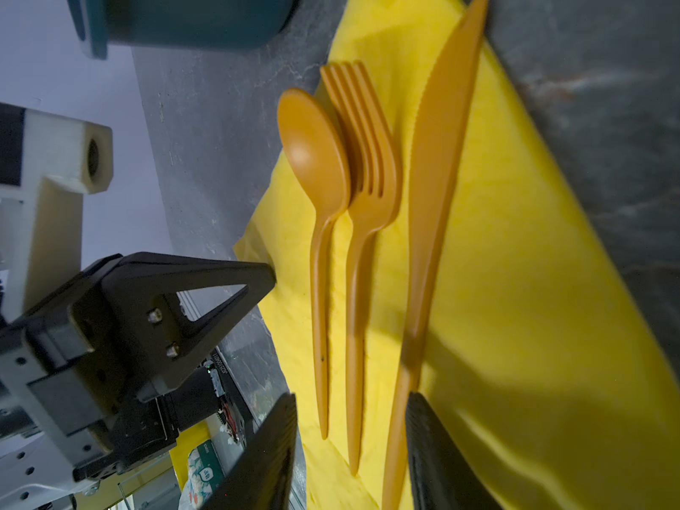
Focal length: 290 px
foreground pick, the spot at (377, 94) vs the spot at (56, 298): the spot at (377, 94)
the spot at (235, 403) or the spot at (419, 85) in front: the spot at (419, 85)
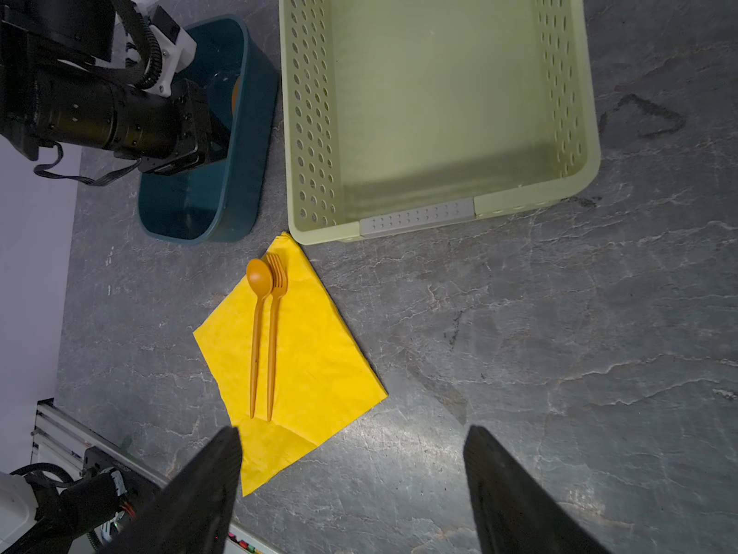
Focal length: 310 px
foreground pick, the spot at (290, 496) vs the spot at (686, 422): the spot at (686, 422)
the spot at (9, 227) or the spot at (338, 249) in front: the spot at (338, 249)
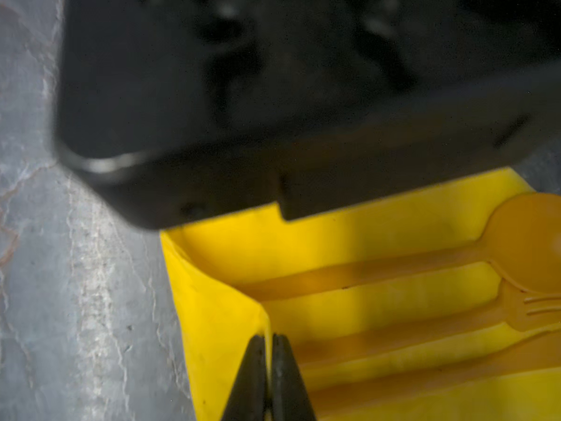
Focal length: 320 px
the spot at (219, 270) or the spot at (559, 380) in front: the spot at (219, 270)
